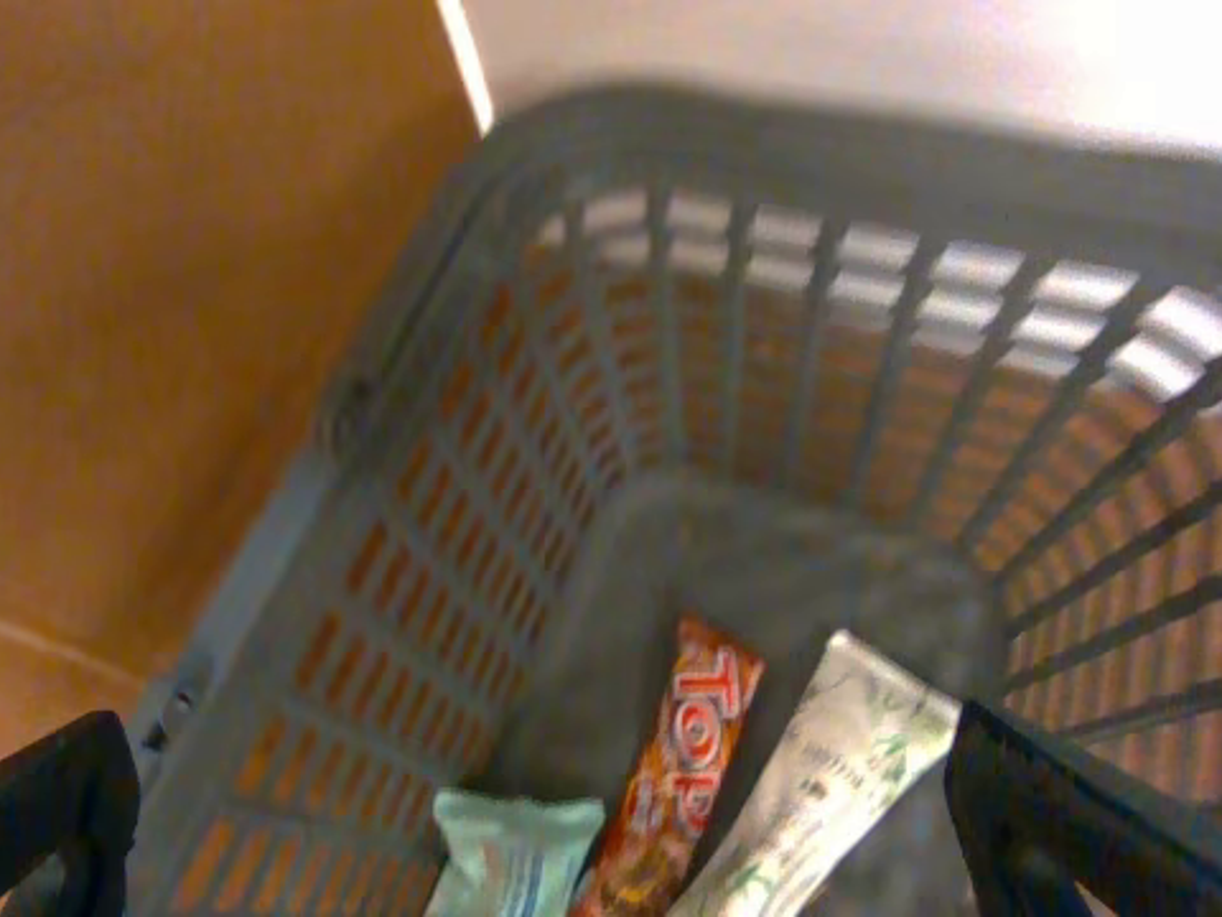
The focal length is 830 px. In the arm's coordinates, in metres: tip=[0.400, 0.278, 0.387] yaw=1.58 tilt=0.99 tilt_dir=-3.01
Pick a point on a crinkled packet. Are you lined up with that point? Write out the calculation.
Crinkled packet: at (627, 874)
Spot straight below the gripper: (678, 888)
Error right in the picture ≈ -0.024 m
Error up in the picture ≈ 0.006 m
Picture right, in the arm's axes = (cos(yaw), sin(yaw)) = (cos(1.58), sin(1.58)) = (-0.009, 1.000)
Picture up, in the arm's axes = (-sin(yaw), cos(yaw)) = (-1.000, -0.009)
Move = error right × picture right + error up × picture up = -0.024 × (-0.009, 1.000) + 0.006 × (-1.000, -0.009) = (-0.006, -0.024) m
Goal = tip + move = (0.400, 0.278) + (-0.006, -0.024) = (0.394, 0.254) m
Distance to move = √((-0.006)² + (-0.024)²) = 0.025 m
Lined up (within 0.02 m)? 0.025 ≥ 0.02, so no
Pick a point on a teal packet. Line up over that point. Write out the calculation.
Teal packet: at (520, 839)
Spot straight below the gripper: (678, 888)
Error right in the picture ≈ -0.073 m
Error up in the picture ≈ 0.021 m
Picture right, in the arm's axes = (cos(yaw), sin(yaw)) = (cos(1.58), sin(1.58)) = (-0.009, 1.000)
Picture up, in the arm's axes = (-sin(yaw), cos(yaw)) = (-1.000, -0.009)
Move = error right × picture right + error up × picture up = -0.073 × (-0.009, 1.000) + 0.021 × (-1.000, -0.009) = (-0.020, -0.073) m
Goal = tip + move = (0.400, 0.278) + (-0.020, -0.073) = (0.380, 0.205) m
Distance to move = √((-0.020)² + (-0.073)²) = 0.076 m
Lined up already (within 0.02 m)? 0.076 ≥ 0.02, so no
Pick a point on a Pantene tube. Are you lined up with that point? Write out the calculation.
Pantene tube: at (877, 722)
Spot straight below the gripper: (678, 888)
Error right in the picture ≈ 0.102 m
Error up in the picture ≈ 0.072 m
Picture right, in the arm's axes = (cos(yaw), sin(yaw)) = (cos(1.58), sin(1.58)) = (-0.009, 1.000)
Picture up, in the arm's axes = (-sin(yaw), cos(yaw)) = (-1.000, -0.009)
Move = error right × picture right + error up × picture up = 0.102 × (-0.009, 1.000) + 0.072 × (-1.000, -0.009) = (-0.073, 0.101) m
Goal = tip + move = (0.400, 0.278) + (-0.073, 0.101) = (0.327, 0.379) m
Distance to move = √((-0.073)² + 0.101²) = 0.125 m
Lined up (within 0.02 m)? 0.125 ≥ 0.02, so no
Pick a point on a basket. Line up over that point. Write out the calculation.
Basket: at (808, 373)
Spot straight below the gripper: (678, 888)
Error right in the picture ≈ 0.081 m
Error up in the picture ≈ 0.212 m
Picture right, in the arm's axes = (cos(yaw), sin(yaw)) = (cos(1.58), sin(1.58)) = (-0.009, 1.000)
Picture up, in the arm's axes = (-sin(yaw), cos(yaw)) = (-1.000, -0.009)
Move = error right × picture right + error up × picture up = 0.081 × (-0.009, 1.000) + 0.212 × (-1.000, -0.009) = (-0.213, 0.079) m
Goal = tip + move = (0.400, 0.278) + (-0.213, 0.079) = (0.187, 0.357) m
Distance to move = √((-0.213)² + 0.079²) = 0.227 m
Lined up already (within 0.02 m)? 0.227 ≥ 0.02, so no
